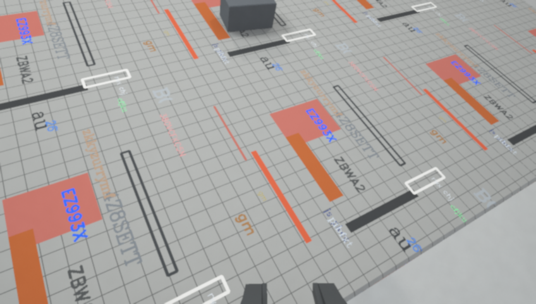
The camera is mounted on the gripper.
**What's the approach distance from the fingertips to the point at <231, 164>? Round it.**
Estimated 3 inches.

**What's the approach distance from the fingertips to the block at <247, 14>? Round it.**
Estimated 6 inches.

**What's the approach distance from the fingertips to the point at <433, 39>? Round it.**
Estimated 8 inches.

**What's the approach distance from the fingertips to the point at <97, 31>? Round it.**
Estimated 6 inches.

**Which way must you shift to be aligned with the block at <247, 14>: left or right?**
The answer is left.

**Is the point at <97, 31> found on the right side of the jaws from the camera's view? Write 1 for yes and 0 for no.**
0

